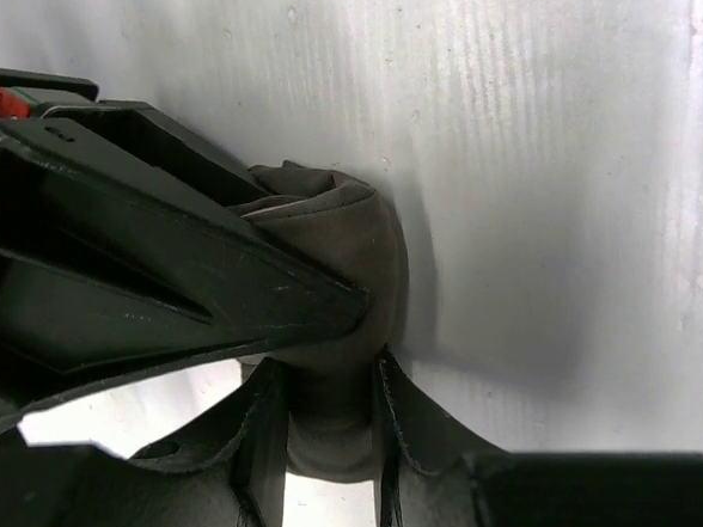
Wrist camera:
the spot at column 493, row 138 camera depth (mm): 114
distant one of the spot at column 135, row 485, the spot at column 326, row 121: spot at column 326, row 121
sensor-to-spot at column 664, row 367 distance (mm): 112
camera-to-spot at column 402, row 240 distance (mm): 135
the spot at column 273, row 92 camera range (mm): 139
